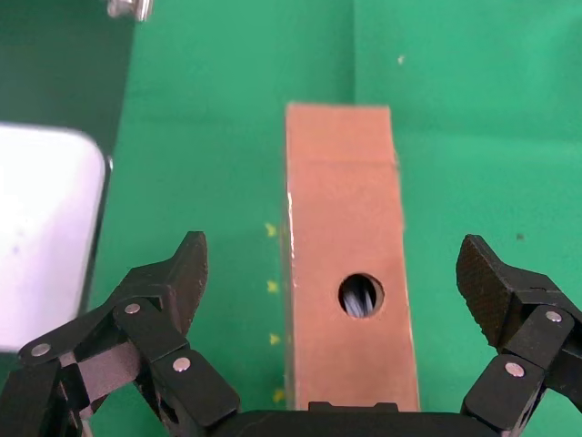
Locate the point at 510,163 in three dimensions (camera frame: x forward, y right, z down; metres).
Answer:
(0.445, 0.254, -0.064)

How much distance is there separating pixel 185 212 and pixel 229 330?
0.140 metres

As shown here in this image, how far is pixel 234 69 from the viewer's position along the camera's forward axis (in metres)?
0.502

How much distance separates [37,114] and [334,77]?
37.9 cm

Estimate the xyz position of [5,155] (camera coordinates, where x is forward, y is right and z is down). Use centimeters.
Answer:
(50.6, -35.4, -7.8)

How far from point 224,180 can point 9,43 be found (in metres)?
0.366

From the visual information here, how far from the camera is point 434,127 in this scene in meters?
0.463

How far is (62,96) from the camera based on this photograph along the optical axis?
1.709ft

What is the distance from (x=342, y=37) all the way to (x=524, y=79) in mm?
231

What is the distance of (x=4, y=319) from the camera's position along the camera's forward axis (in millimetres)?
455

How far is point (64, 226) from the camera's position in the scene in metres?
0.476

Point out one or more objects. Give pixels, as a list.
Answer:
- box (345, 218)

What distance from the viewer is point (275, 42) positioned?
507 mm

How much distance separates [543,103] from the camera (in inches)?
18.21

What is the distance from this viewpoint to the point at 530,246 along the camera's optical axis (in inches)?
16.54
